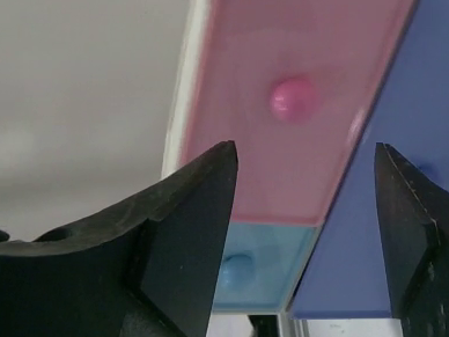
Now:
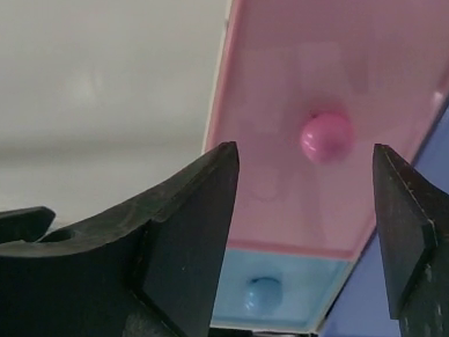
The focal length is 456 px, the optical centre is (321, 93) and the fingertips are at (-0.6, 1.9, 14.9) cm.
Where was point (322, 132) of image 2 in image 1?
[291, 95]
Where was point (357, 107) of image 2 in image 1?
[319, 73]
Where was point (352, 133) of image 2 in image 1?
[315, 97]
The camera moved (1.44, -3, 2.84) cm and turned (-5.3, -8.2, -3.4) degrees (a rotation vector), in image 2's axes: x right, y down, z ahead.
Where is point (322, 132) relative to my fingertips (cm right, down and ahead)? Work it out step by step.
Match in image 1: (291, 95)
Lens distortion: small
With the camera's turn undone = (291, 95) rotated by (5.3, 8.2, 3.4) degrees = (358, 53)
Disparity in y = 53 - 132 = -79 px
Pixels from centre = 53 - 93 = -40 px
Depth = (focal length · move down - pixels from centre · move ahead) / disparity = (456 · (-3) - (-40) · 2.84) / (-79) = (-1368 - (-113.6)) / (-79) = -1254.4 / (-79) = 15.9 cm
Right of the camera = (x - centre x) · depth / focal length = (322 - 321) · 15.9 / 456 = 0.0 cm
Down from the camera = (y - centre y) · depth / focal length = (132 - 93) · 15.9 / 456 = 1.4 cm
Offset = (right, down, depth) - fingertips = (0.0, 1.4, 15.9) - (-0.6, 1.9, 14.9) = (0.6, -0.5, 1.0) cm
Would the fingertips close on that exact spot? maybe
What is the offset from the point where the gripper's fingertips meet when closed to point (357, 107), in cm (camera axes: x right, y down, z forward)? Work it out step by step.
Match in image 1: (319, 73)
Lens distortion: small
With the camera's turn undone = (319, 73) rotated by (5.3, 8.2, 3.4) degrees = (387, 32)
Disparity in y = 32 - 107 = -75 px
Pixels from centre = 32 - 93 = -61 px
Depth = (focal length · move down - pixels from centre · move ahead) / disparity = (456 · (-3) - (-61) · 2.84) / (-75) = (-1368 - (-173.24)) / (-75) = -1194.76 / (-75) = 15.9 cm
Right of the camera = (x - centre x) · depth / focal length = (357 - 321) · 15.9 / 456 = 1.3 cm
Down from the camera = (y - centre y) · depth / focal length = (107 - 93) · 15.9 / 456 = 0.5 cm
Offset = (right, down, depth) - fingertips = (1.3, 0.5, 15.9) - (-0.6, 1.9, 14.9) = (1.9, -1.4, 1.0) cm
Would the fingertips close on that exact spot? no
